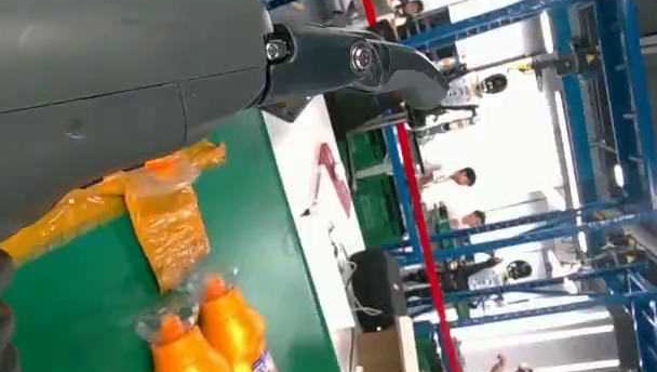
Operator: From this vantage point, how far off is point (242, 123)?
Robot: 30.8 in
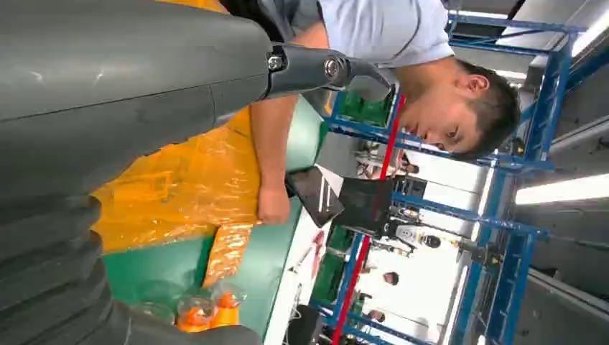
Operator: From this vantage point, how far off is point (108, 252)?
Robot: 13.2 in
